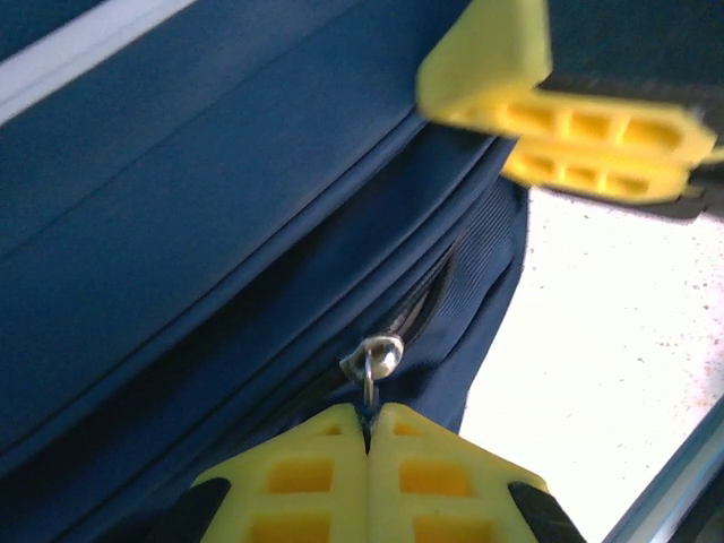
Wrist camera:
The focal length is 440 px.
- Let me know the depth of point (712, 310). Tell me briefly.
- About 29.7cm.
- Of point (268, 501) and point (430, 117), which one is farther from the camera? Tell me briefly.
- Point (430, 117), it's more distant.
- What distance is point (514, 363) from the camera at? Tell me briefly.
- 23.3cm from the camera.
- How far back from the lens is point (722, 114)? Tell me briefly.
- Depth: 7.1cm.
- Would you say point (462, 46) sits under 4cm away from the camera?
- no
